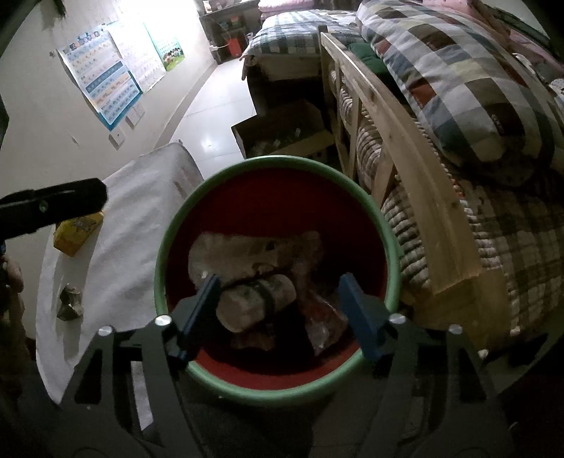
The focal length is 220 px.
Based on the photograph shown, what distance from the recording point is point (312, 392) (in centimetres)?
11.1

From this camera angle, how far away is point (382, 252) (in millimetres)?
178

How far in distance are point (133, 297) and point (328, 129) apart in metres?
0.723

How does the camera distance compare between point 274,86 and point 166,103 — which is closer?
point 274,86

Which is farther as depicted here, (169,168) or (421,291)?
(169,168)

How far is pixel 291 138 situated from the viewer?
0.762 metres

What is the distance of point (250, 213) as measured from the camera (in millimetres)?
279

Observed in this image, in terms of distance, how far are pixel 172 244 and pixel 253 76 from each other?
2.288ft

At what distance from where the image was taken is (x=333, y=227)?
260 millimetres

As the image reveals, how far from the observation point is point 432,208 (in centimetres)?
13.5

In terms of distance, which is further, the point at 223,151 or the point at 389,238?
the point at 223,151

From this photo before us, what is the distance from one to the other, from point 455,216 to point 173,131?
5.208 feet

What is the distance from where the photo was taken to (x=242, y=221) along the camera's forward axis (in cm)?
28.1

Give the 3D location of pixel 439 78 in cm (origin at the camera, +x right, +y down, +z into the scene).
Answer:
(25.3, -22.8, 21.7)

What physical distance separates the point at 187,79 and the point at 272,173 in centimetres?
184.7

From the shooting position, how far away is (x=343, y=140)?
575 mm

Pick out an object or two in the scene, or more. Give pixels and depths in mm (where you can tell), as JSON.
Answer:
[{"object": "pinkish wrapper", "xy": [322, 319], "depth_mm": 246}, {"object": "crumpled snack box", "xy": [253, 257], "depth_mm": 277}, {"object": "small crumpled scrap", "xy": [70, 303]}, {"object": "green-rimmed red bin", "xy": [278, 164], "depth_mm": 235}, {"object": "wooden bed", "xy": [415, 169], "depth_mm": 155}]

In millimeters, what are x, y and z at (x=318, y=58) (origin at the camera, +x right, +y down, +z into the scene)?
(129, -552, 575)
